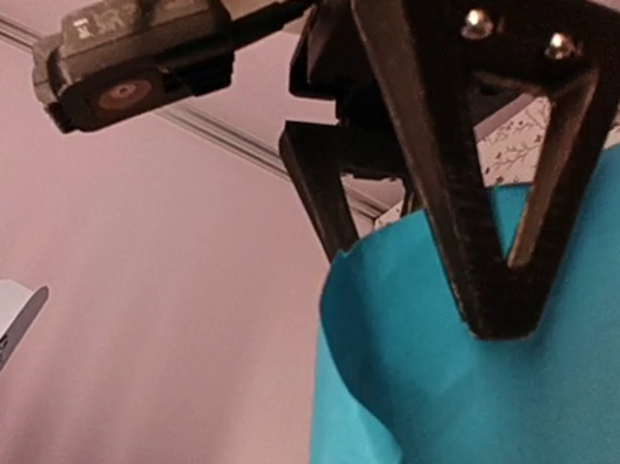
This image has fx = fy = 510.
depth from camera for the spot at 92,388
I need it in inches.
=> That's 25 inches.
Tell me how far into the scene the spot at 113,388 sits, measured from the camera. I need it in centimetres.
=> Looks like 64 centimetres.
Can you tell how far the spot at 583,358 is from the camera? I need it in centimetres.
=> 12 centimetres from the camera.
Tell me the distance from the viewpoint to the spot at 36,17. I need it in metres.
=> About 0.75 metres from the camera.
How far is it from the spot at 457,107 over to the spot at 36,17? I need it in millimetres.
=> ~896 millimetres
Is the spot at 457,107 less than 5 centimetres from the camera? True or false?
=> false
